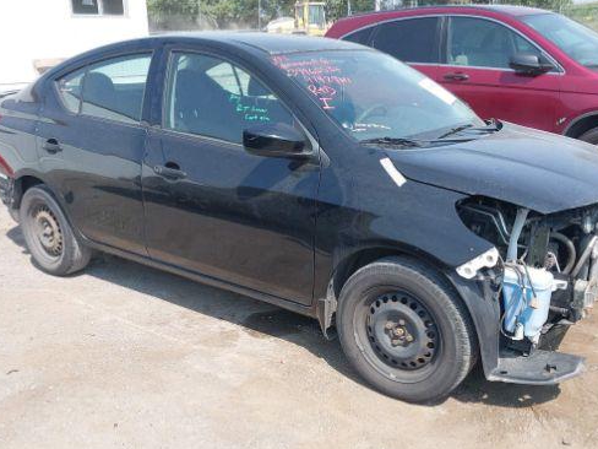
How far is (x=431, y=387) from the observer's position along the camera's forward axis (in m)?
3.34

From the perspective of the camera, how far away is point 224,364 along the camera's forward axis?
392 cm

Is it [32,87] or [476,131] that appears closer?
[476,131]

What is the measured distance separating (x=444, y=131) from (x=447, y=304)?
1.21m

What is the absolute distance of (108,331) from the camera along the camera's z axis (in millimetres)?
4395

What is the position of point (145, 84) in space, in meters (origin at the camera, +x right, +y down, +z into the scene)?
(-0.98, -0.89, 4.38)

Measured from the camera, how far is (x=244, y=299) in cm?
480

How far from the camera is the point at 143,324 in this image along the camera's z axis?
4479mm

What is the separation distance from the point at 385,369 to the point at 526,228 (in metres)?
1.01

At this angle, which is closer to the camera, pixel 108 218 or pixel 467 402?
pixel 467 402

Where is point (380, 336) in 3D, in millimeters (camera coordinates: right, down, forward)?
(418, 575, 3479)

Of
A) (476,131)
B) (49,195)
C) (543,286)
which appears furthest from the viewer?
(49,195)

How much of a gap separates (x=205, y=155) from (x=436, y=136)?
1.33 m

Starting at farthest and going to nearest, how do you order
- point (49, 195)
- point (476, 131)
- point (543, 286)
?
point (49, 195), point (476, 131), point (543, 286)

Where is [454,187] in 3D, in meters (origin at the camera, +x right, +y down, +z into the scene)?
(0.73, -0.18, 3.18)

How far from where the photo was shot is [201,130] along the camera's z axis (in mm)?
4051

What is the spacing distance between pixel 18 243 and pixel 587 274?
16.0 feet

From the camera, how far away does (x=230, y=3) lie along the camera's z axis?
63.3m

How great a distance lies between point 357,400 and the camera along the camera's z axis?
3.52 metres

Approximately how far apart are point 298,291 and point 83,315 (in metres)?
1.72

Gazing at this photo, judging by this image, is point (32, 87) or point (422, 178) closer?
point (422, 178)

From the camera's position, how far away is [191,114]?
13.5 feet

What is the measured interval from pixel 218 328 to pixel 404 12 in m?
4.61
